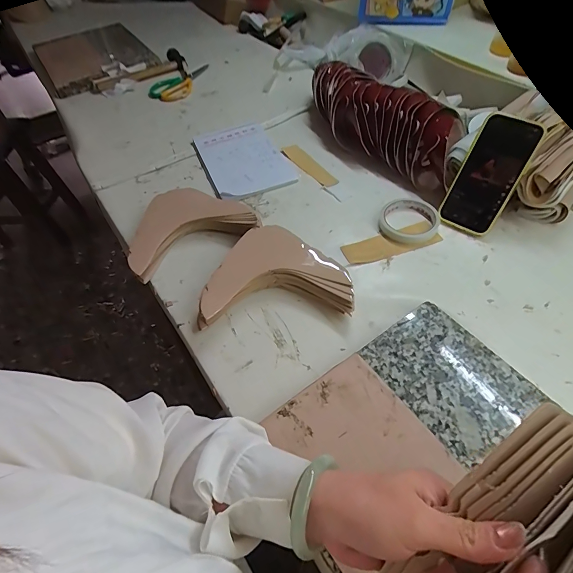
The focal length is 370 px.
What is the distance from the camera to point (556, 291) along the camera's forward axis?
49.6 cm

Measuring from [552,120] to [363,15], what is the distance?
0.525 m

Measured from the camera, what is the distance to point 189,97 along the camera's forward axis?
91.2 centimetres

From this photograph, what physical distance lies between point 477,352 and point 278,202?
38.9cm

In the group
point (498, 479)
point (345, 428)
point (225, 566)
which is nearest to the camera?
point (498, 479)

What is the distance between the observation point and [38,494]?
7.22 inches

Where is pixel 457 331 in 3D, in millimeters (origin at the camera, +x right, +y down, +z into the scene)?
(206, 55, 442)

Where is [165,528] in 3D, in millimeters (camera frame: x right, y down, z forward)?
(-82, 164, 248)

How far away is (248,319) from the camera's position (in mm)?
502

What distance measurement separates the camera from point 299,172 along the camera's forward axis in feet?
2.213

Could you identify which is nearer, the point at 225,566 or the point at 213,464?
the point at 225,566

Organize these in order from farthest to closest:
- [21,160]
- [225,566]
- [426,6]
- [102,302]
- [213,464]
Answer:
[21,160] → [102,302] → [426,6] → [213,464] → [225,566]

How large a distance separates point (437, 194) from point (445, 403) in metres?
0.386

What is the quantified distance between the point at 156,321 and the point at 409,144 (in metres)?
1.083

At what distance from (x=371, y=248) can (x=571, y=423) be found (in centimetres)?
37.0

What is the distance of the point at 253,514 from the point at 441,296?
14.35 inches

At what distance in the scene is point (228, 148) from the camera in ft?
2.396

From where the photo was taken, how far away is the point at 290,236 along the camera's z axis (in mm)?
541

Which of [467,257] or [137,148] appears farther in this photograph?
[137,148]

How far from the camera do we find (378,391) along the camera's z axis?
1.315 ft

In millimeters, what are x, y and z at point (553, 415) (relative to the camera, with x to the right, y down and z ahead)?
(160, 78, 220)

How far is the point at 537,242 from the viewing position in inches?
21.67

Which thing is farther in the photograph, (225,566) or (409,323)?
(409,323)
